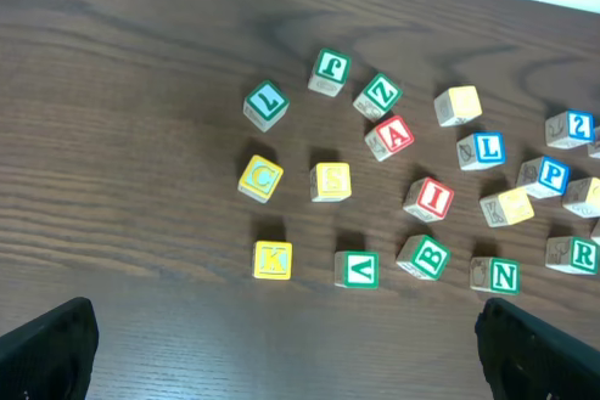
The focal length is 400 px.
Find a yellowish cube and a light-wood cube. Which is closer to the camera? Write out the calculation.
Yellowish cube: at (331, 175), depth ~ 35.0 cm
Light-wood cube: at (590, 195), depth ~ 38.7 cm
Comparison: 35.0 < 38.7
Closer: yellowish cube
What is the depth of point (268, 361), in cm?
34.0
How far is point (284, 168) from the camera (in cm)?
37.7
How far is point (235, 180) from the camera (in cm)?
36.7
